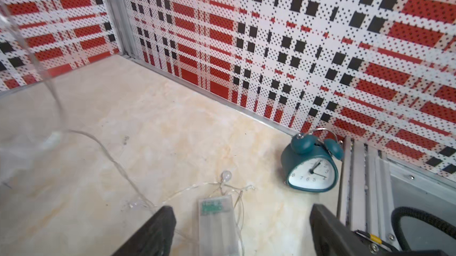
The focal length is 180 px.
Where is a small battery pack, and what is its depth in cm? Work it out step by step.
Pixel: (218, 230)
Edges: (198, 233), (235, 229)
Size in pixels = sqrt((235 - 198)^2 + (233 - 229)^2) = 37 px
Actual size ≈ 5.4 cm
Depth = focal length * actual size / size in pixels = 180 * 5.4 / 37 = 26.3 cm
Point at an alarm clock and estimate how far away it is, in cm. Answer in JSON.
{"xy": [310, 169], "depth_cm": 28.9}
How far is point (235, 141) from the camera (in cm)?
38.3
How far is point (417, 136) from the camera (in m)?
0.36
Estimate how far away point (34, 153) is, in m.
0.31
